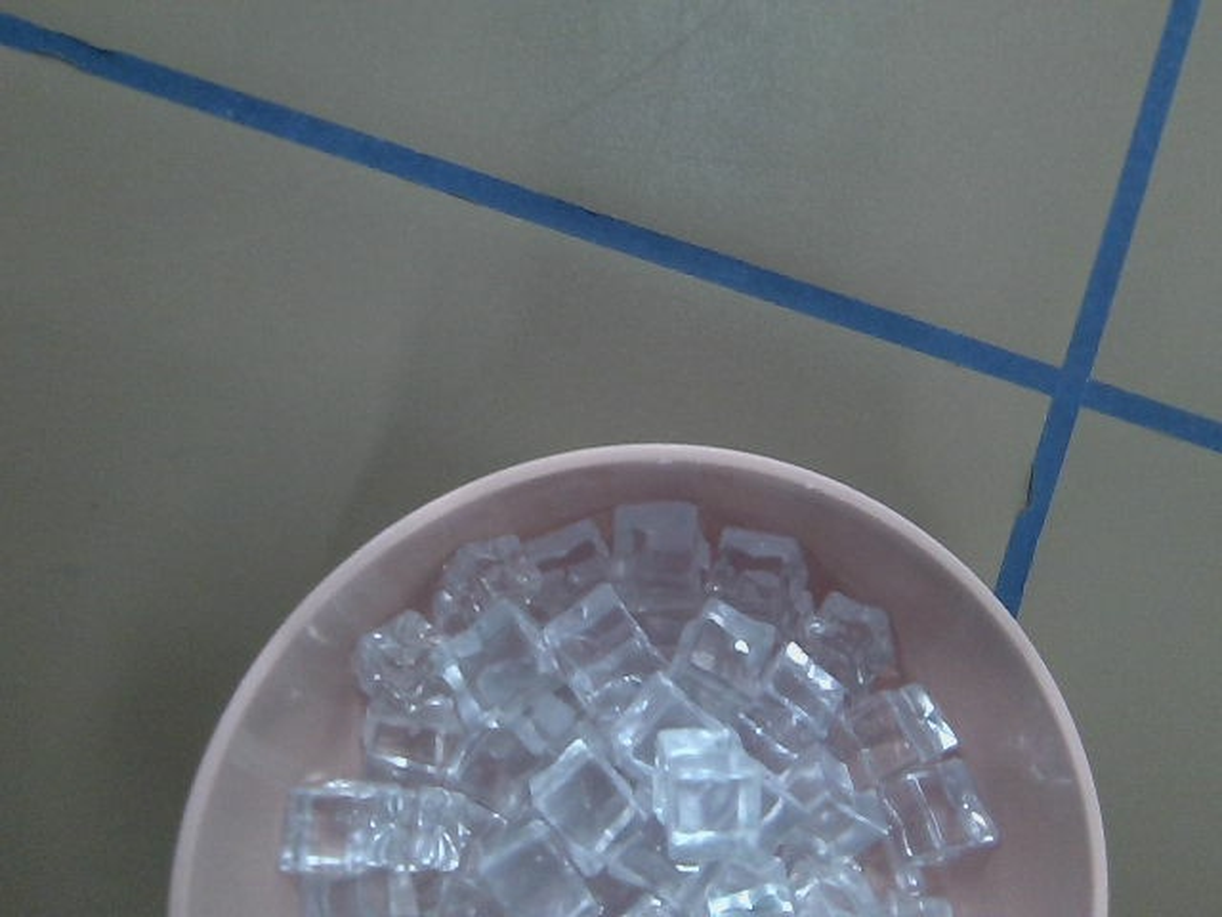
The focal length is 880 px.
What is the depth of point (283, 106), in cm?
28.3
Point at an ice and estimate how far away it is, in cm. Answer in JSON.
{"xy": [707, 782], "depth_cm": 20.6}
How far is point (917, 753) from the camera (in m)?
0.24
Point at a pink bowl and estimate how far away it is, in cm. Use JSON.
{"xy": [287, 730], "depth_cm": 20.8}
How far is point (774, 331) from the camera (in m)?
0.29
